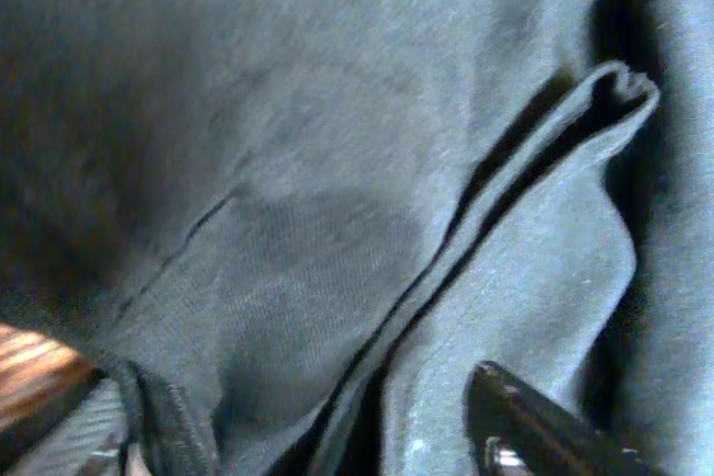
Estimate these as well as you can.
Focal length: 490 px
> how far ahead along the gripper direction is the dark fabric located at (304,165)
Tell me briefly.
Roughly 1.1 cm.
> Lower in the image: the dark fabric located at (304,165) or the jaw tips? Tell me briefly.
In the image, the jaw tips appear lower than the dark fabric located at (304,165).
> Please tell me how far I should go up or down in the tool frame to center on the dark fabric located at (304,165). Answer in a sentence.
Go 4.0 cm up.
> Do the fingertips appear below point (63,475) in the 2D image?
No.
